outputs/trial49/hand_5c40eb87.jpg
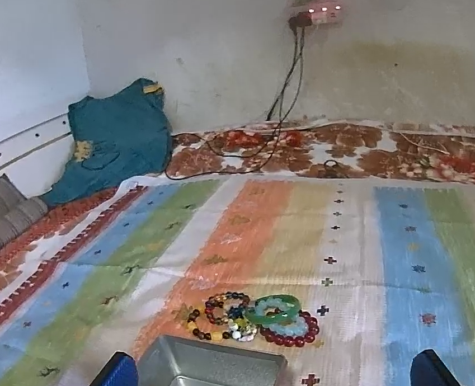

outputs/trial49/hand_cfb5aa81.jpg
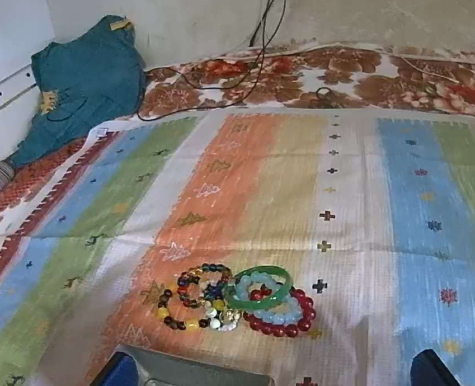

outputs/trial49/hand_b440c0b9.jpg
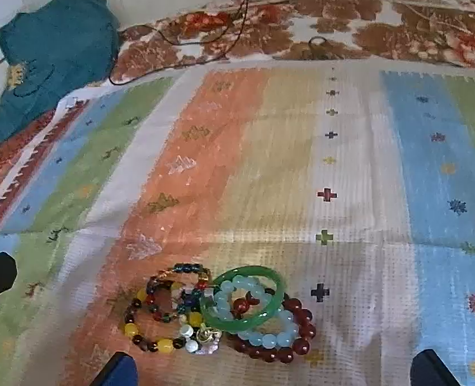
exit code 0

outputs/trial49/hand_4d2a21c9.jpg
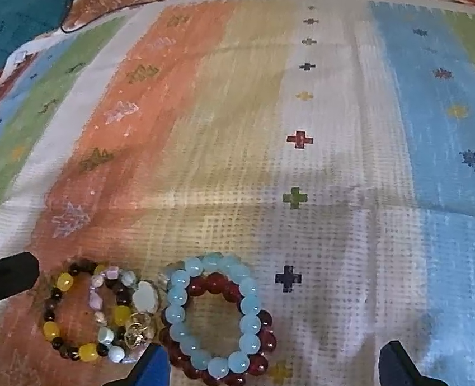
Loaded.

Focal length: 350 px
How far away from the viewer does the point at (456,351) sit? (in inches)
6.0 inches.
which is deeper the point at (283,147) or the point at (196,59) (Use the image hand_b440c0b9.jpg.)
The point at (196,59).
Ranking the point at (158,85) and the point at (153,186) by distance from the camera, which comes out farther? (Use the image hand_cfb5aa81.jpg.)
The point at (158,85).
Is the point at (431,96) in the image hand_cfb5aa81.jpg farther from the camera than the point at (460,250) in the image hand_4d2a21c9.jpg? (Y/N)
Y.
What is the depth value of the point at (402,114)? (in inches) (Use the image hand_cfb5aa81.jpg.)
26.6 inches.
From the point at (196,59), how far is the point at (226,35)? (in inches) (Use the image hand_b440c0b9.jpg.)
4.1 inches.
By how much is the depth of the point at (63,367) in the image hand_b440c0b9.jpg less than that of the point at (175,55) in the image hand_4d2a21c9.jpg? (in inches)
5.1 inches.
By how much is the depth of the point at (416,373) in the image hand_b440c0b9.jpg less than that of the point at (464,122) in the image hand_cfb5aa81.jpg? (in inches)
20.9 inches.
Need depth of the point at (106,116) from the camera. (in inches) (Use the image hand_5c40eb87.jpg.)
50.0 inches.
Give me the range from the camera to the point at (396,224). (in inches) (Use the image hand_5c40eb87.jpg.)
23.9 inches.
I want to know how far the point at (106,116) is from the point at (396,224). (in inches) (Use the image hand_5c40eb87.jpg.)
43.8 inches.
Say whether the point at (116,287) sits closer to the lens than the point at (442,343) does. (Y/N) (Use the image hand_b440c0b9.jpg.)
N.
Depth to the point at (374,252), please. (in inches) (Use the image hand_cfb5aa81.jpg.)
14.6 inches.
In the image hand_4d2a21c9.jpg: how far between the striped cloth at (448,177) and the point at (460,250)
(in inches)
2.5 inches.
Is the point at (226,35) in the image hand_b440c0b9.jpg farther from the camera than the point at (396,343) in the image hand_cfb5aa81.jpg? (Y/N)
Y.
